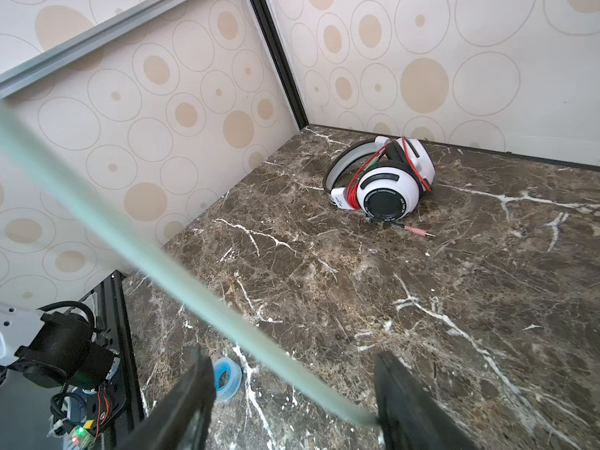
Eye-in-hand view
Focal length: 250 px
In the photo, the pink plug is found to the right of the gripper.
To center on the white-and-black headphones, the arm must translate right.
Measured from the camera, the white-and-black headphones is 38.9 cm away.
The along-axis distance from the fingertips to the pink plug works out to 29.3 cm.
